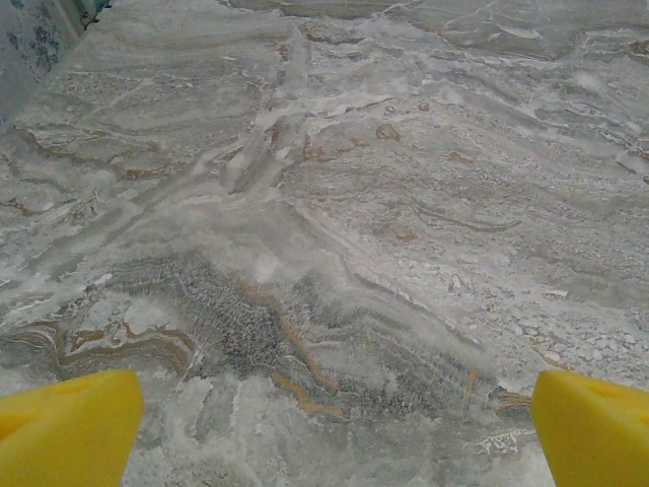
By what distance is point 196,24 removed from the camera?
0.318 meters

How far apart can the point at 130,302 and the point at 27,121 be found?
0.168 metres

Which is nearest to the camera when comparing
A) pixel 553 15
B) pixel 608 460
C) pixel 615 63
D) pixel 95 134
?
pixel 608 460

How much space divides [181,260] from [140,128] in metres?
0.108

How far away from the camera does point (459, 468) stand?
12.9 cm

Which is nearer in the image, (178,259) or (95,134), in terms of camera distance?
(178,259)

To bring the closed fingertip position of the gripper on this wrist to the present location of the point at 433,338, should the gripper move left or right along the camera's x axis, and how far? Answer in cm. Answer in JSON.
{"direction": "right", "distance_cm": 3.9}

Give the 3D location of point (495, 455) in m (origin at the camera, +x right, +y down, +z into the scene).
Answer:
(0.055, 0.070, 0.131)

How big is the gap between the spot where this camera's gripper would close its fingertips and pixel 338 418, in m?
0.054

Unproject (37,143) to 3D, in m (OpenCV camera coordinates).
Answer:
(-0.176, -0.060, 0.236)

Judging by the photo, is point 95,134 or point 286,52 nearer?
point 95,134

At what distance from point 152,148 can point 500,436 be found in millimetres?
222

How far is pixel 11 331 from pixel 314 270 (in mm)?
129

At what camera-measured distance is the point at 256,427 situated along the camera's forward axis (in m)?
0.139

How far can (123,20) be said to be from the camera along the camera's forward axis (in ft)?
1.069

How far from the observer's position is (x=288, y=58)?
281 mm

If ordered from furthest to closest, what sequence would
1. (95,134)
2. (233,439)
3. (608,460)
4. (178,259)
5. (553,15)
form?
(553,15)
(95,134)
(178,259)
(233,439)
(608,460)

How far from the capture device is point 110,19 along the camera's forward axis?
1.075 feet

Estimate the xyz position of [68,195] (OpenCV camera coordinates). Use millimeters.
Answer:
(-139, -26, 210)

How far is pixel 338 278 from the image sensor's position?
17.4 centimetres

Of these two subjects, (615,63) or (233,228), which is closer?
(233,228)

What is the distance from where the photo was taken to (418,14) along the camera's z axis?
31.4cm

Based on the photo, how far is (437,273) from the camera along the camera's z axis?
173 millimetres

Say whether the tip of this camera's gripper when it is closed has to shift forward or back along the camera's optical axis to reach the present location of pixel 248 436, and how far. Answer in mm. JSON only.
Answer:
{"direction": "forward", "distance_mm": 44}

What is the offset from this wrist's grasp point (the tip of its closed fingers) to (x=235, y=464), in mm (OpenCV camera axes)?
(-33, 39, 39)

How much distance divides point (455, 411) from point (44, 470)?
120 millimetres

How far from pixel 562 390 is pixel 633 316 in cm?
10.6
